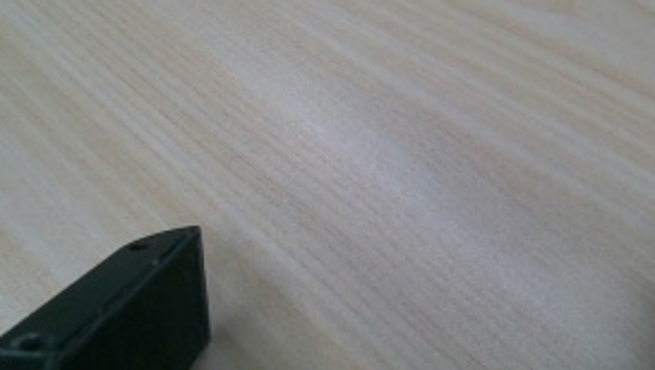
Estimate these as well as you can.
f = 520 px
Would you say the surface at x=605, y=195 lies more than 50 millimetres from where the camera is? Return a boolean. true
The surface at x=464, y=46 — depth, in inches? around 5.1 inches
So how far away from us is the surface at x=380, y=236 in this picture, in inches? around 4.2 inches
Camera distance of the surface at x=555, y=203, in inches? around 4.2 inches
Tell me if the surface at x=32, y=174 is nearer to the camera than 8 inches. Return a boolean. true
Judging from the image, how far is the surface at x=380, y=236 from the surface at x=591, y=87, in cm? around 6.4 centimetres
